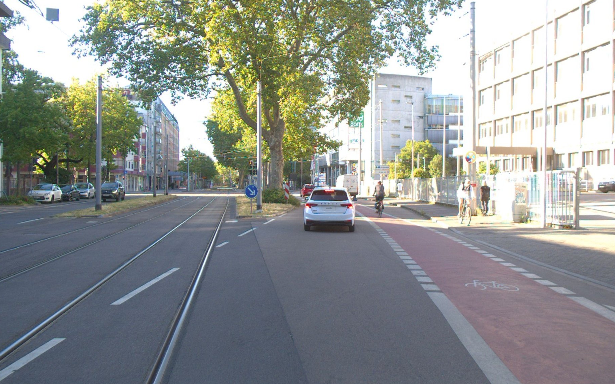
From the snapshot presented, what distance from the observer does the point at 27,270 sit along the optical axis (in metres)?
9.83

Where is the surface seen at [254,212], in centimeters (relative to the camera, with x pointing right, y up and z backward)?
(-265, -96, -2702)

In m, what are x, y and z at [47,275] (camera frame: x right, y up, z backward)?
(-4.40, -1.35, -9.23)

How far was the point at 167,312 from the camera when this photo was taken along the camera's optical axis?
21.6 feet

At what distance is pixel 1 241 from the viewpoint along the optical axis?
1436cm

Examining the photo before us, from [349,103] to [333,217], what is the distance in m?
15.5

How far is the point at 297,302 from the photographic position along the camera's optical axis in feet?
23.5

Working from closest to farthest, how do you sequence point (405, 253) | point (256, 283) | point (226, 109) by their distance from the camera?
1. point (256, 283)
2. point (405, 253)
3. point (226, 109)

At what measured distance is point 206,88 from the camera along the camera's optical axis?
3951 centimetres

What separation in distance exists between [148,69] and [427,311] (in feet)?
103

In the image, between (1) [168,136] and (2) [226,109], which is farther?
(1) [168,136]

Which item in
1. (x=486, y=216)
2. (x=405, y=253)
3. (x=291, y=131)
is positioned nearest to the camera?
(x=405, y=253)

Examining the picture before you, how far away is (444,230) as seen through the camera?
1946 centimetres

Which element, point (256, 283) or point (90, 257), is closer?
point (256, 283)

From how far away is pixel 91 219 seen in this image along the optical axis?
76.1ft

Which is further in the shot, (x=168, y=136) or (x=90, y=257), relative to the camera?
(x=168, y=136)

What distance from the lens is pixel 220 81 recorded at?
43.6 metres

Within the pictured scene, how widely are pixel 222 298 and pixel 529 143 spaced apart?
214 feet

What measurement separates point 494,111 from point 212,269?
71.6 metres

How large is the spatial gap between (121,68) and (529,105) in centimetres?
4931

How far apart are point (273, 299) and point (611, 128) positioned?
53.7 m

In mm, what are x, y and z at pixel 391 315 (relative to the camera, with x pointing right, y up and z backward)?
(1002, -1407, -6537)

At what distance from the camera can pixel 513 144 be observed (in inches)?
2758
